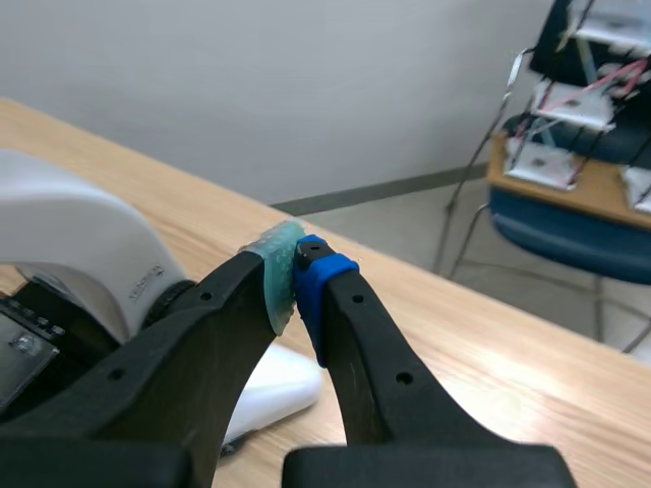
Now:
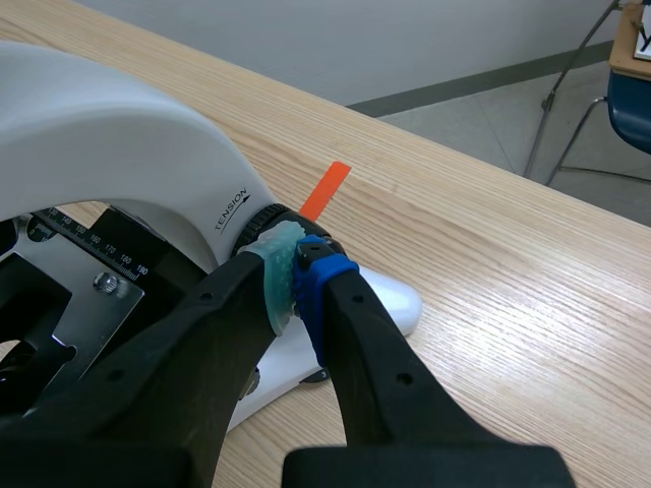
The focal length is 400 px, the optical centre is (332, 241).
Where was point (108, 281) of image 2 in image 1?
[23, 339]
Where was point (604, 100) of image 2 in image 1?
[488, 206]
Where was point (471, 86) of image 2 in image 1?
[383, 192]
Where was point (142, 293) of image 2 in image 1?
[56, 350]
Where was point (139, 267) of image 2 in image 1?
[54, 327]
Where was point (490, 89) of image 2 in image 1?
[400, 195]
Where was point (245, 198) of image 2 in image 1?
[159, 273]
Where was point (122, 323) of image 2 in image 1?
[30, 379]
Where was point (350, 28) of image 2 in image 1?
[274, 138]
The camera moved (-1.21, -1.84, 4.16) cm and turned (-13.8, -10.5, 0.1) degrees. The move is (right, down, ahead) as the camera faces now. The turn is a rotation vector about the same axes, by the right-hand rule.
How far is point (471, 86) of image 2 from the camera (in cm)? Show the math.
In image 1: (383, 192)
Lens distortion: small
Corrected for the turn = (383, 192) rotated by (13.8, 10.5, -0.1) degrees = (466, 84)
Parallax in x = 466 - 471 = -5 px, too small to triangulate
Depth: about 160.3 cm
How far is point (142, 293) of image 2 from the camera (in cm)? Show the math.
In image 1: (56, 350)
Lens distortion: small
Corrected for the turn = (56, 350) rotated by (13.8, 10.5, -0.1) degrees = (160, 246)
Parallax in y = 246 - 293 = -47 px
Pixels from centre = 246 - 241 = 5 px
Depth = (focal length * move down - pixels from centre * move ahead) / parallax = (400 * (-1.84) - 5 * 4.16) / (-47) = (-736 - 20.8) / (-47) = -756.8 / (-47) = 16.1 cm
